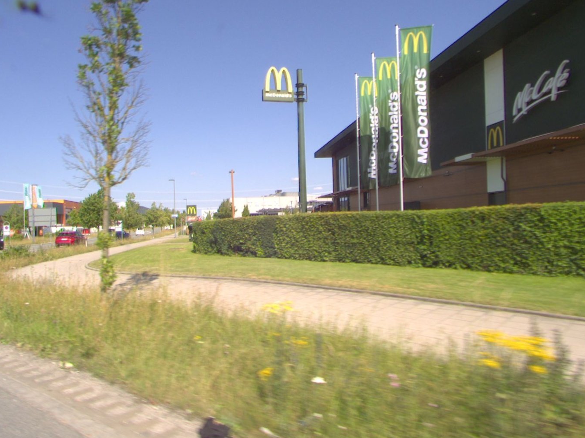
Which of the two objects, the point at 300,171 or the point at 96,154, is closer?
the point at 96,154

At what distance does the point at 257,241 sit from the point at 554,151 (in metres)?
12.0

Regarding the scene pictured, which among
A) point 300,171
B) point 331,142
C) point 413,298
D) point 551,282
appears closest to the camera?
point 413,298

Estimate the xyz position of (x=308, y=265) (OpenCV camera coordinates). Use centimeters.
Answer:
(49, 139, 1331)

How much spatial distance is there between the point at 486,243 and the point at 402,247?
230 centimetres

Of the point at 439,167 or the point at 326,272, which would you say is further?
the point at 439,167

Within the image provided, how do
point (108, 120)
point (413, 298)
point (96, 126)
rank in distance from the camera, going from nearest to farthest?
point (96, 126)
point (108, 120)
point (413, 298)

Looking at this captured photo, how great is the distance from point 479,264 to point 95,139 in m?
9.61

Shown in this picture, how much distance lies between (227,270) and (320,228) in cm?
399

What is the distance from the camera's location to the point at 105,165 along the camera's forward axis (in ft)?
20.5

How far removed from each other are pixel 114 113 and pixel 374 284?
6014 millimetres

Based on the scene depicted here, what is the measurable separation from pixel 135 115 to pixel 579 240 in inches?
380

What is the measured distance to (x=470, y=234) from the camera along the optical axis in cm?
1142

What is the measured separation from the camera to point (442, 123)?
1011 inches

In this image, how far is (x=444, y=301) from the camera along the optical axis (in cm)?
750

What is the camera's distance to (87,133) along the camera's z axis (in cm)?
605

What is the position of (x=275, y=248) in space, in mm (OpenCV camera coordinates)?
(-659, 1067, 15971)

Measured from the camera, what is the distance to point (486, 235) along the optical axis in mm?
11120

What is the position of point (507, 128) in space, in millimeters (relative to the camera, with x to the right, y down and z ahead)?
(9638, -3928, 20064)

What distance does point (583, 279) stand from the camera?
9.81m

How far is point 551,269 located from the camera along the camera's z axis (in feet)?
33.9

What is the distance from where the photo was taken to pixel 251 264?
1339 centimetres

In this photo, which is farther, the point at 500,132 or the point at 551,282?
the point at 500,132
